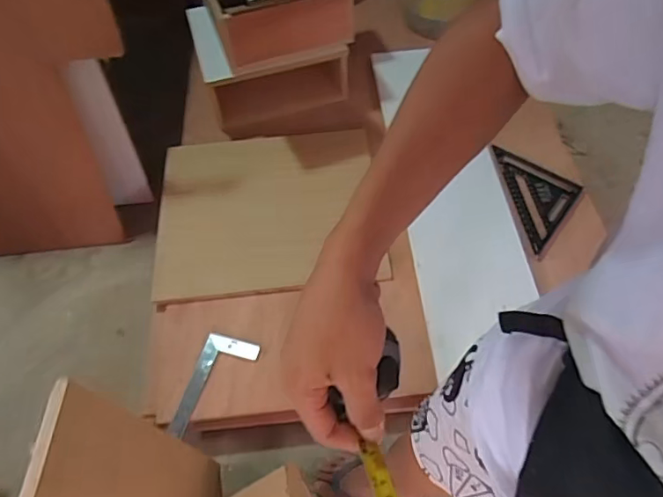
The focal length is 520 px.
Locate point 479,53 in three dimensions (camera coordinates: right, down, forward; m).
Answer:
(0.106, -0.140, 0.362)

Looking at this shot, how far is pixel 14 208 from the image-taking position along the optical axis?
5.483ft

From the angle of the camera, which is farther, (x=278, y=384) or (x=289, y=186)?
(x=289, y=186)

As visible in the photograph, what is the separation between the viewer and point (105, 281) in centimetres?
161.6

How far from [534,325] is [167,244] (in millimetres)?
1134

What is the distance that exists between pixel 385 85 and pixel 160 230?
0.925m

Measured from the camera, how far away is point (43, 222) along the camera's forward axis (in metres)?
1.707

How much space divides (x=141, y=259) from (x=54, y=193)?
354 mm

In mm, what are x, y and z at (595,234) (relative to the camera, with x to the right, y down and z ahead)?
(725, -42, 1425)

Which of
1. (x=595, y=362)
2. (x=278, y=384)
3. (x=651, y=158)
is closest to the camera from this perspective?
(x=651, y=158)

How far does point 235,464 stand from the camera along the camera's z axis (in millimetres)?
1295

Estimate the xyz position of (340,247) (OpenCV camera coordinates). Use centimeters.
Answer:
(0.6, -0.2, 35.3)

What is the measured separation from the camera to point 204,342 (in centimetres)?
134.7

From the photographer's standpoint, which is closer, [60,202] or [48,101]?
[48,101]

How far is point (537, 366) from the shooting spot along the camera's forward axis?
476mm

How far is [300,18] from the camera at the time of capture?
1.507 metres

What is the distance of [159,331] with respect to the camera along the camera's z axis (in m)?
1.370

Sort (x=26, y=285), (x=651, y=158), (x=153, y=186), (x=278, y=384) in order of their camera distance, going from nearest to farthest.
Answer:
1. (x=651, y=158)
2. (x=278, y=384)
3. (x=26, y=285)
4. (x=153, y=186)

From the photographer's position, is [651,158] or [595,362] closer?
[651,158]

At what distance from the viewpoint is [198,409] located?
1.263 m

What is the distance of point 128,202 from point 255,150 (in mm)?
460

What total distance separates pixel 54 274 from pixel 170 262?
0.457m

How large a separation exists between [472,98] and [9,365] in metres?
1.522
